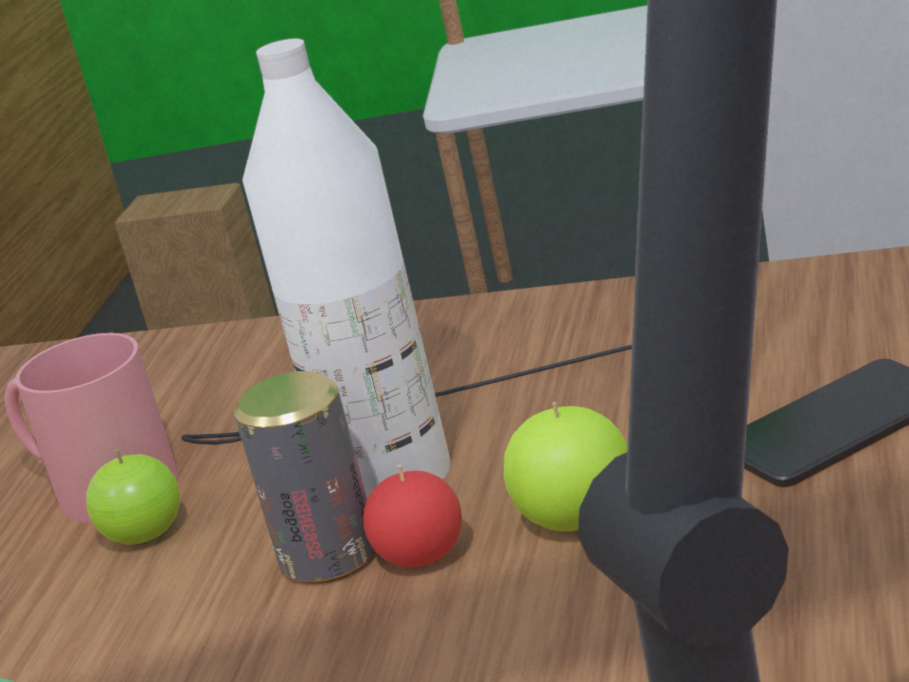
Tell me the distance from the viewpoint to the bottle at [340, 268].
~1076 mm.
Along the viewing direction, how far away is the mug at [86, 413]?
~1175 mm.
Does the spot at pixel [617, 492] appear closer to the camera than the spot at pixel [360, 370] in this picture? Answer yes or no.
Yes.
What depth would a depth sensor at the camera report for the can at [305, 475]?
~1043 mm.
